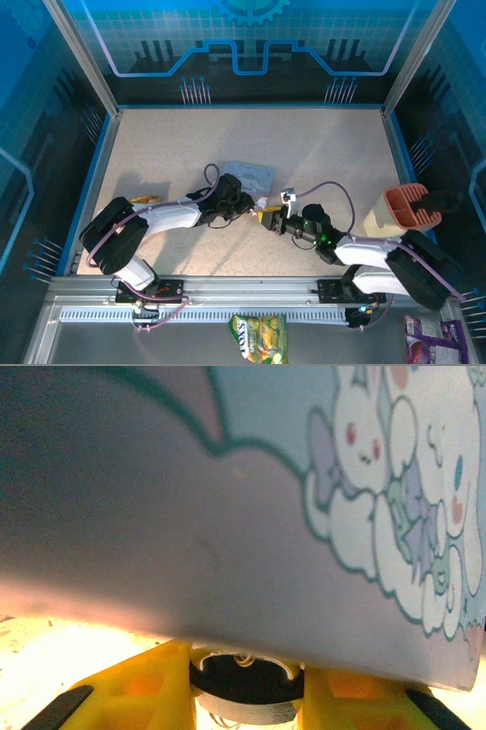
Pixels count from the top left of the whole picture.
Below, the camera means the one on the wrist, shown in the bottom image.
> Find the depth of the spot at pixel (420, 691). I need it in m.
0.063 meters
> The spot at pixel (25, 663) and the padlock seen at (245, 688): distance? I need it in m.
0.075 meters
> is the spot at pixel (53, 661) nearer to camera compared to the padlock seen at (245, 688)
no
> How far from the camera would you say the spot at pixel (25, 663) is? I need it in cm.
9.7 centimeters
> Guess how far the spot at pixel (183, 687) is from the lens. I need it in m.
0.066 meters
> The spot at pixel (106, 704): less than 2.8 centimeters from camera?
no
